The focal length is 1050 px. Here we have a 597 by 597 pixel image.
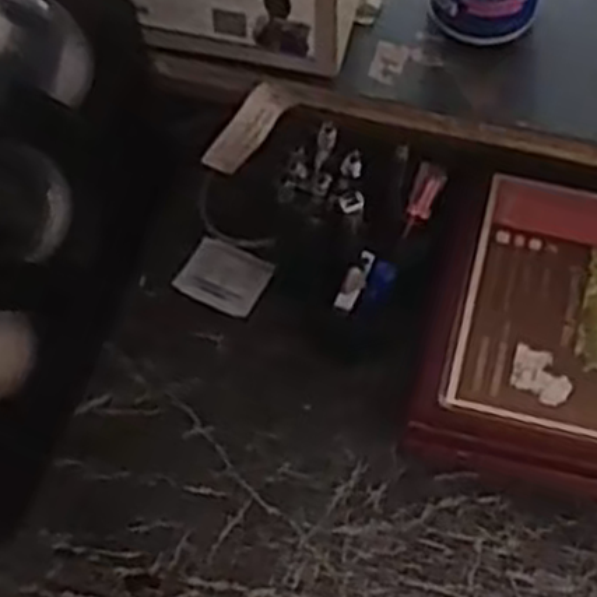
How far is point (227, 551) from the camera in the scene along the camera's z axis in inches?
30.00

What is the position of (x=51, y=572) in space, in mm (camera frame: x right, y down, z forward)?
(-178, 198, 762)

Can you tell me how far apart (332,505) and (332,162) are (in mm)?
251

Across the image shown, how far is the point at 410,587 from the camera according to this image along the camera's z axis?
29.31 inches

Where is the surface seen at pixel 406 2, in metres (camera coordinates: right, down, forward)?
(0.083, -0.227, 0.810)

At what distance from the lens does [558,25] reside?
2.587 feet

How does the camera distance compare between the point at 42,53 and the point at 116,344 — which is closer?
the point at 42,53

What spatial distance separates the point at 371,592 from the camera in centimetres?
74.4

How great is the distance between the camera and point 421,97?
771 mm

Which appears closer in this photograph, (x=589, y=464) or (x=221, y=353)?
(x=589, y=464)

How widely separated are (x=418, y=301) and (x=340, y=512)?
173mm

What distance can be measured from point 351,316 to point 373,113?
0.155m

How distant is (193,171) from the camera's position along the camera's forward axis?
2.932 feet

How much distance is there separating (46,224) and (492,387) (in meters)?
0.337

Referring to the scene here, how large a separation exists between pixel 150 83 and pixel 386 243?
23.1 centimetres

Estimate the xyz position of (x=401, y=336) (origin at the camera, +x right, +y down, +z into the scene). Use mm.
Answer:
(81, 29, 813)

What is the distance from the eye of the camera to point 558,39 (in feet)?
2.564

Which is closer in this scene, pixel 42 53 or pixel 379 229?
pixel 42 53

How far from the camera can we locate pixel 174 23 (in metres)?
0.751

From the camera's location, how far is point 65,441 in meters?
0.803

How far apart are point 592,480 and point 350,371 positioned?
0.657 ft
